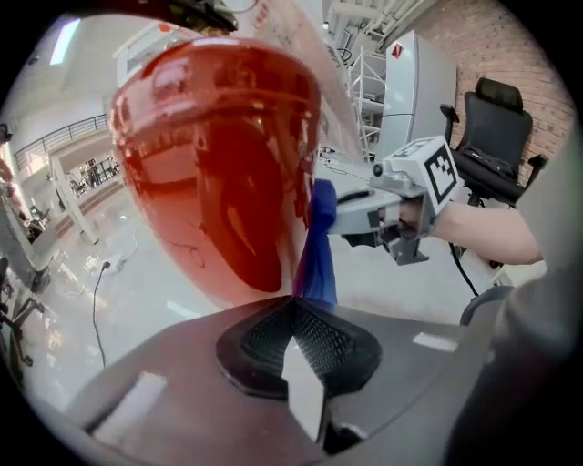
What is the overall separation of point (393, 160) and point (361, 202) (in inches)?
3.17

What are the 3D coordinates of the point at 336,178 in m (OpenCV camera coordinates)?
(0.427, -0.477, 1.190)

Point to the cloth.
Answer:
(319, 246)

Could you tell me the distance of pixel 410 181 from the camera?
11.8 centimetres

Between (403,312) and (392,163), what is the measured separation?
411 mm

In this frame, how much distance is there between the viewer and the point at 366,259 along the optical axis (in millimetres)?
463

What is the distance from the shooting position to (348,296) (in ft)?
1.180

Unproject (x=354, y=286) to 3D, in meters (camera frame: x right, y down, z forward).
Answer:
(0.198, 0.171, 0.383)

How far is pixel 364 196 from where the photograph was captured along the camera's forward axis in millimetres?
175

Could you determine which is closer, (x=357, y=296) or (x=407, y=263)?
(x=407, y=263)

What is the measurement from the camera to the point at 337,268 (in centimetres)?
43.6

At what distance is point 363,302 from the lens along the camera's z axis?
340 mm

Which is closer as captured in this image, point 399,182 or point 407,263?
point 399,182

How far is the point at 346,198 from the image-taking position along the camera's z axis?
7.40 inches

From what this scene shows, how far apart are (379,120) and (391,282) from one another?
3.192 metres

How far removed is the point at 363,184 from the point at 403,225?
115.3cm

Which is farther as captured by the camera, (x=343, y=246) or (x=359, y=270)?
(x=343, y=246)

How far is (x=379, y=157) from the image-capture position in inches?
51.53
